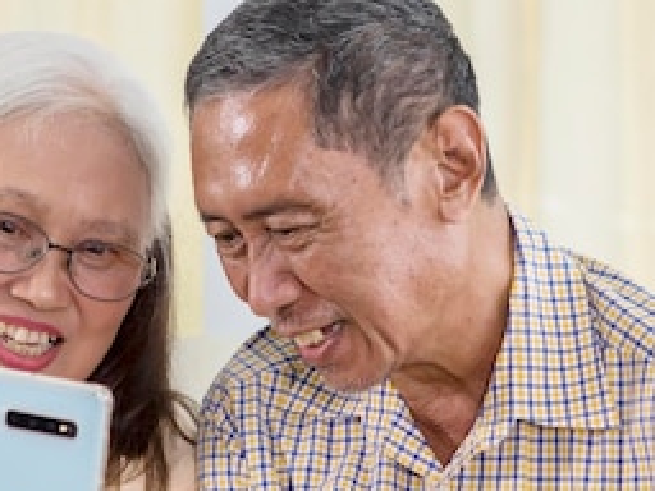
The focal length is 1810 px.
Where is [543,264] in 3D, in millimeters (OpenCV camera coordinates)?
(202, 18, 1696)

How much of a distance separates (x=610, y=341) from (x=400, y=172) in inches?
9.9

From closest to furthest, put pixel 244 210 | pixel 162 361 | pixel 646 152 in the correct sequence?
pixel 244 210
pixel 162 361
pixel 646 152

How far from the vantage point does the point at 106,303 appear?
1.68 metres

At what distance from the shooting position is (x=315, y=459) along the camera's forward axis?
1728 millimetres

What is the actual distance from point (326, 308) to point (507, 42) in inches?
73.4

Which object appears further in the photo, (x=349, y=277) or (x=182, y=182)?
(x=182, y=182)

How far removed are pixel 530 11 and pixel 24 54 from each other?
1786 millimetres

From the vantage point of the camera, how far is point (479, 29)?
3364mm

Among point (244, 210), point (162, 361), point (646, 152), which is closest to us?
point (244, 210)

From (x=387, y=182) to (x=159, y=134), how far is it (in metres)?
0.28

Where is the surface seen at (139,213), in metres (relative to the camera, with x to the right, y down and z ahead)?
(-0.18, -0.03, 1.71)

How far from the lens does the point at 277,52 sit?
1.55 meters

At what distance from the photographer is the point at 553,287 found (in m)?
1.69

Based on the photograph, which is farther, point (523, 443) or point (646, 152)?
point (646, 152)

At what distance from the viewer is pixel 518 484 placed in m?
1.62

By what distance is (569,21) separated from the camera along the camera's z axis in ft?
10.9

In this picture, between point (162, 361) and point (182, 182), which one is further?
point (182, 182)

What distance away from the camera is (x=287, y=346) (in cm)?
183

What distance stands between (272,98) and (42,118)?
0.86 feet

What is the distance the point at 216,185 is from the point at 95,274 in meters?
0.20

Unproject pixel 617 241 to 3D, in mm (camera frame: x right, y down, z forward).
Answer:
(525, -7, 3294)

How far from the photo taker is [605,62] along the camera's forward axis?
332 cm
